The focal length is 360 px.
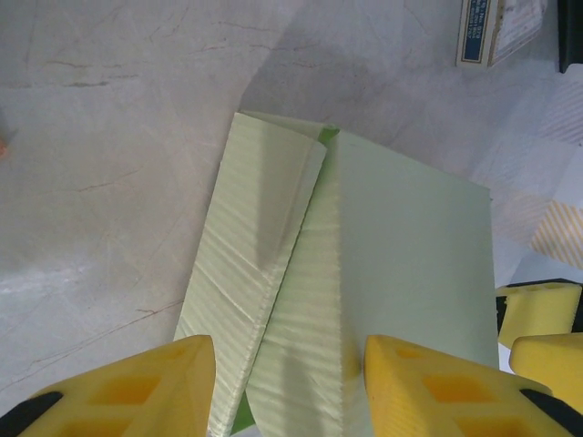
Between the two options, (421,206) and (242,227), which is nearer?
(242,227)

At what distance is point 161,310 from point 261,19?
0.106m

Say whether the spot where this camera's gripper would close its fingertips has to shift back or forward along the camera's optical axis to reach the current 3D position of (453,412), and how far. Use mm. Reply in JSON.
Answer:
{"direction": "back", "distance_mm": 35}

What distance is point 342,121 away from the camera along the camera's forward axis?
155 mm

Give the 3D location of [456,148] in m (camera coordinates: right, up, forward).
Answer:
(0.115, 0.048, 0.239)

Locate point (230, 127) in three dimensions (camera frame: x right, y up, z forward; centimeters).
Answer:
(-1.8, 3.1, 11.8)

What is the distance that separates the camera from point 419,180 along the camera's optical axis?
130mm

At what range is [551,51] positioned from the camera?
27.9cm

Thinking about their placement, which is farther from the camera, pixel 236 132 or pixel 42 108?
pixel 236 132

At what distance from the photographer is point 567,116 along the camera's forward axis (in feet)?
1.261

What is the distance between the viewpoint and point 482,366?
0.072 m

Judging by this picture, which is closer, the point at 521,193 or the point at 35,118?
the point at 35,118

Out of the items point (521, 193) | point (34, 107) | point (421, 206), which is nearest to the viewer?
point (34, 107)

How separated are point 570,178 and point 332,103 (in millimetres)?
570

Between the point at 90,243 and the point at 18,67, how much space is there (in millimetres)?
49

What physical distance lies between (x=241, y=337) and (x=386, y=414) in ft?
0.155

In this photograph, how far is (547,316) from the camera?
0.685 feet

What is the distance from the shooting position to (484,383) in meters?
0.065

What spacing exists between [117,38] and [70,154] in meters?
0.032

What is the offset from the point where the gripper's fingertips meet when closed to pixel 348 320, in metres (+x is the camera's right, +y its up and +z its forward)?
(0.015, 0.009, 0.000)

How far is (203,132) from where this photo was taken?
0.375 ft

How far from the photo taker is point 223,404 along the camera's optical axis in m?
0.110

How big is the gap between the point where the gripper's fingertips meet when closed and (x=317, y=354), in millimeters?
7

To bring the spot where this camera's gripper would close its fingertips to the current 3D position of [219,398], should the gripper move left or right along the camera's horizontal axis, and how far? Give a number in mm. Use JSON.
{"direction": "left", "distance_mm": 22}

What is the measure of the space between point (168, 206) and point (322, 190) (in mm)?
53

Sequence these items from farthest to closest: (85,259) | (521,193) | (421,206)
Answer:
1. (521,193)
2. (421,206)
3. (85,259)

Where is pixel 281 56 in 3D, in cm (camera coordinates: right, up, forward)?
(-0.2, 5.6, 12.1)
